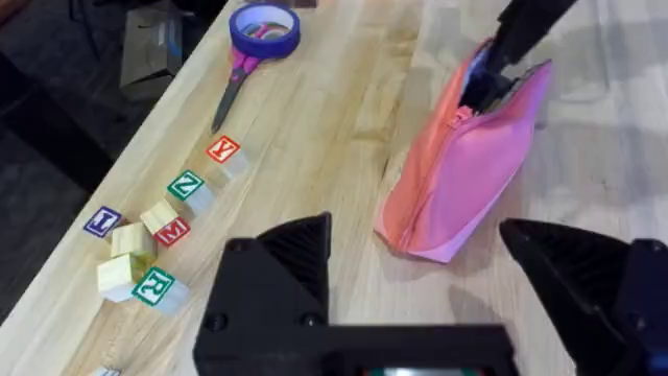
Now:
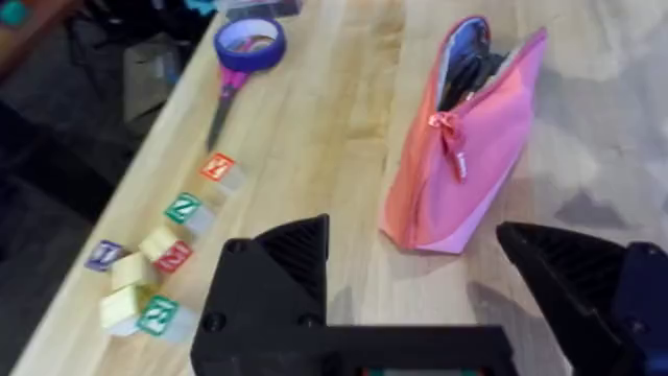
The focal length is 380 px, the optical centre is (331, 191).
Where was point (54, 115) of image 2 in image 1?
[46, 68]
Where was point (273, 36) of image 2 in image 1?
[289, 26]
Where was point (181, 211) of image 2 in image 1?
[183, 188]
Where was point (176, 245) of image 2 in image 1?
[176, 221]
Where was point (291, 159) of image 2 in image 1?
[296, 151]
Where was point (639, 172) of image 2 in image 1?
[619, 207]
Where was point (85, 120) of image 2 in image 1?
[77, 78]
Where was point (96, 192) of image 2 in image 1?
[84, 154]
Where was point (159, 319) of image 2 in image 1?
[154, 289]
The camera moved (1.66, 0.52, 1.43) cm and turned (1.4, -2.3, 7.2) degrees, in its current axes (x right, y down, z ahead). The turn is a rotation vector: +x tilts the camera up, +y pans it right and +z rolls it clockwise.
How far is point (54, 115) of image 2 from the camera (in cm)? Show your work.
In image 1: (46, 68)
Lens distortion: small
Corrected for the turn = (46, 68) rotated by (-1.4, 2.3, -7.2) degrees = (59, 116)
Shift in x = 59 - 54 = 5 px, too small to triangulate
Depth ≈ 215.8 cm
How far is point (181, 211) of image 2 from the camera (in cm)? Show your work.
In image 1: (183, 188)
Lens distortion: small
Corrected for the turn = (183, 188) rotated by (-1.4, 2.3, -7.2) degrees = (202, 215)
Shift in x = 202 - 181 = 21 px
Pixels from centre = 202 - 331 = -129 px
Depth = (focal length · move right - pixels from centre · move ahead) / shift = (380 · 1.66 - (-129) · 1.43) / 21 = (630.8 - (-184.47)) / 21 = 815.27 / 21 = 38.8 cm
